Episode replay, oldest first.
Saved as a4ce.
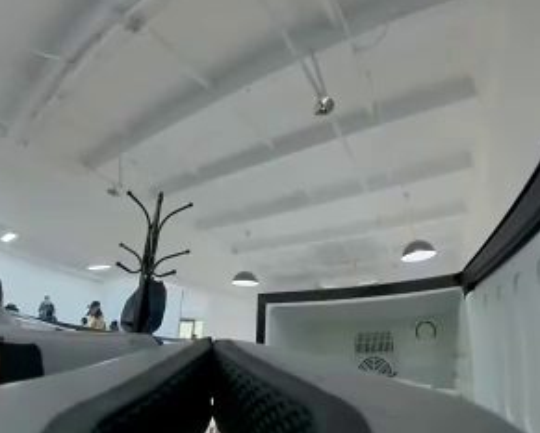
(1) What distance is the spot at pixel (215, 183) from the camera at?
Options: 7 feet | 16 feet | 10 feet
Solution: 16 feet
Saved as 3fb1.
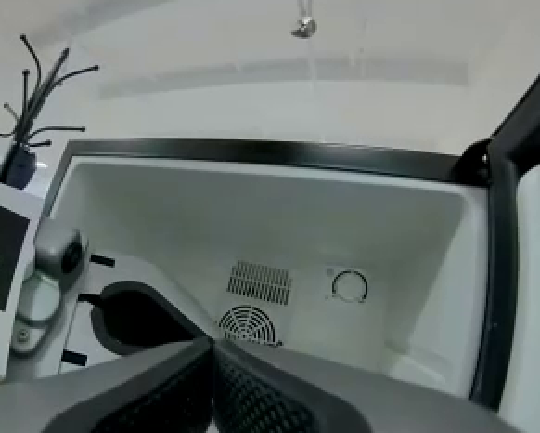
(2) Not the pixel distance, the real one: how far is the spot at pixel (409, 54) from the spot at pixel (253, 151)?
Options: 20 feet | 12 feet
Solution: 12 feet
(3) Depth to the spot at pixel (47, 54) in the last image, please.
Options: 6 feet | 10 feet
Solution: 10 feet
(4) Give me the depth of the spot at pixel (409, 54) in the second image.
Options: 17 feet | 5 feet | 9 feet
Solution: 9 feet
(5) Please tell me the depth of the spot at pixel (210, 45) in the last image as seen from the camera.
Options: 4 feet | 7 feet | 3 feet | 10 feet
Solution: 10 feet
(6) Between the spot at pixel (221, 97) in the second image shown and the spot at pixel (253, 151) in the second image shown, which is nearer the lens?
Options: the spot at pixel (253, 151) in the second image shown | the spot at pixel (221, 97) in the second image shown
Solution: the spot at pixel (253, 151) in the second image shown
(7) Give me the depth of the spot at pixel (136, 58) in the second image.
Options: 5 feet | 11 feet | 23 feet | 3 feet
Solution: 11 feet
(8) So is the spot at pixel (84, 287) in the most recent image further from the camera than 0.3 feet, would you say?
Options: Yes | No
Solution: Yes
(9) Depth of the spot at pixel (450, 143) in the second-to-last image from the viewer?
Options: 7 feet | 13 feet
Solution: 13 feet
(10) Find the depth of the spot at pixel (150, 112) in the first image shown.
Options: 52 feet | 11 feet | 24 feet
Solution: 11 feet
